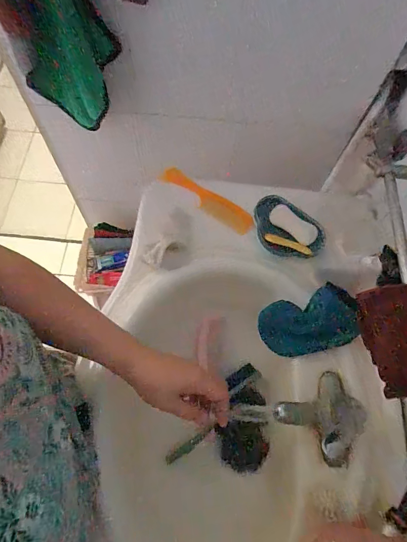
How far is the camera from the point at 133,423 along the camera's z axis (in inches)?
21.55

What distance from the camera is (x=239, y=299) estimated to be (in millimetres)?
615

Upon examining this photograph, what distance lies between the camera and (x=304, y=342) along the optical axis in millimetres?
542

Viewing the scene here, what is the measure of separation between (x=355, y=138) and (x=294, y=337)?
0.367 meters

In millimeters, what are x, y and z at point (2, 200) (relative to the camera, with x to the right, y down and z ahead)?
(-729, -256, 1271)

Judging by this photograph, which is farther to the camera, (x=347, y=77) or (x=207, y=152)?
(x=207, y=152)

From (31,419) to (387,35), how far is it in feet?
2.108

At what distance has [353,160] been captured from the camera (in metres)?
0.636

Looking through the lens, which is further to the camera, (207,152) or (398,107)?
(207,152)

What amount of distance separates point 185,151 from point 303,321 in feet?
1.453

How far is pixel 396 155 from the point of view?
0.609m

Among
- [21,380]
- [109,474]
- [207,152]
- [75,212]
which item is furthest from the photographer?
[75,212]

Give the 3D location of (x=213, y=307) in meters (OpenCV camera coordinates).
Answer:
(0.017, 0.064, 0.618)

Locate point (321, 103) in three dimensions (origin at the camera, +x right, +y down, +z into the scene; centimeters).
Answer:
(20.4, -28.9, 60.4)

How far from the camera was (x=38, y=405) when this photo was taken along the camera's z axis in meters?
0.316

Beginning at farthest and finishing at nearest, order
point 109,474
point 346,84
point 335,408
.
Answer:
point 346,84
point 109,474
point 335,408

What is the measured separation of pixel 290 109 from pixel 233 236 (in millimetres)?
250

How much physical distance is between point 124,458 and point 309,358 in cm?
34.1

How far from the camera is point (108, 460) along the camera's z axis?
52.3 cm

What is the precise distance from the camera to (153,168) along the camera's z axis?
80.1cm

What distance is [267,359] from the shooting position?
2.043 feet

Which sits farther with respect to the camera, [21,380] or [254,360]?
[254,360]

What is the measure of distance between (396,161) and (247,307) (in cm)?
36.7
